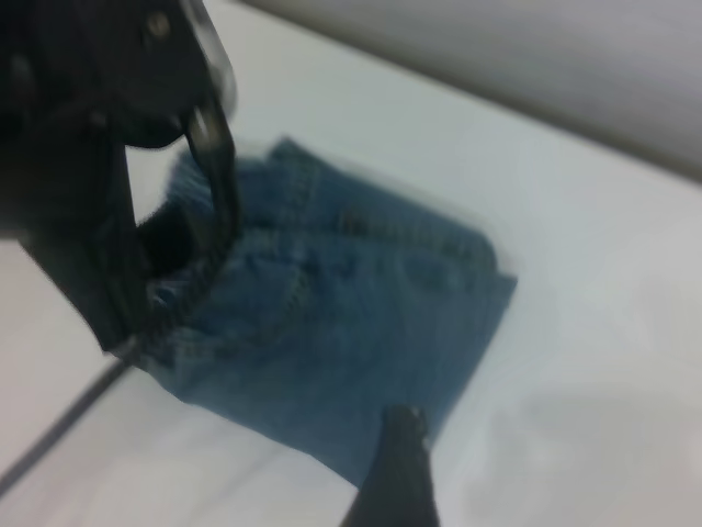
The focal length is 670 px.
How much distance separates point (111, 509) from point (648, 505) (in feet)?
1.297

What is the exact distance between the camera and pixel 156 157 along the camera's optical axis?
23.19 inches

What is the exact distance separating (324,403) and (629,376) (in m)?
0.220

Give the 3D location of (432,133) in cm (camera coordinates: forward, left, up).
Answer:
(54.6, -7.1, 11.0)

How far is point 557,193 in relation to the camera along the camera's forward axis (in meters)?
0.517

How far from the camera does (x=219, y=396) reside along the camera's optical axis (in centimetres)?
52.4

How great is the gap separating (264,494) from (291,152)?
0.277m

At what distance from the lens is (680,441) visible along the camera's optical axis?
1.499 feet

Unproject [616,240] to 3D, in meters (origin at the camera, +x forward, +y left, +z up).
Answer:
(0.501, -0.202, 0.020)

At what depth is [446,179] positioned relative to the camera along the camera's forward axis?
0.536 meters

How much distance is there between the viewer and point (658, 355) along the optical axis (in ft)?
1.562

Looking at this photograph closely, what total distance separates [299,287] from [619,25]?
1.067ft

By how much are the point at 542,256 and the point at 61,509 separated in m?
0.429

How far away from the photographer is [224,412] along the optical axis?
52.3 cm

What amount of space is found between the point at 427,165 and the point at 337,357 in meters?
0.171

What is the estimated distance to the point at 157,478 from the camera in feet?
1.731

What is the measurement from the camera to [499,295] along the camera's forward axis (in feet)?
1.664

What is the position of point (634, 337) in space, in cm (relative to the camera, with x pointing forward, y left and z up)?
(48.2, -20.7, -5.0)
